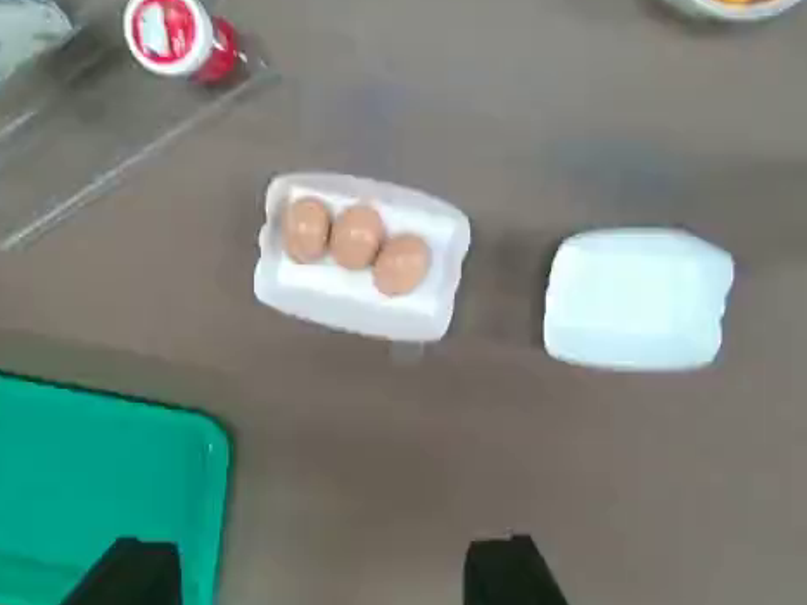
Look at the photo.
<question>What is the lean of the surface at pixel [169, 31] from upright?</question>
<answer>84°</answer>
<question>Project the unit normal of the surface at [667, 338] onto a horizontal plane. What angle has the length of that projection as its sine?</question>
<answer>12°</answer>
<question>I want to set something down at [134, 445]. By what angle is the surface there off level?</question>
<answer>0°</answer>
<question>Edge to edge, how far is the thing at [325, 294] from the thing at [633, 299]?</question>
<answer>2.8 inches</answer>
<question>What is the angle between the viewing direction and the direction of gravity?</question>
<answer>14°</answer>
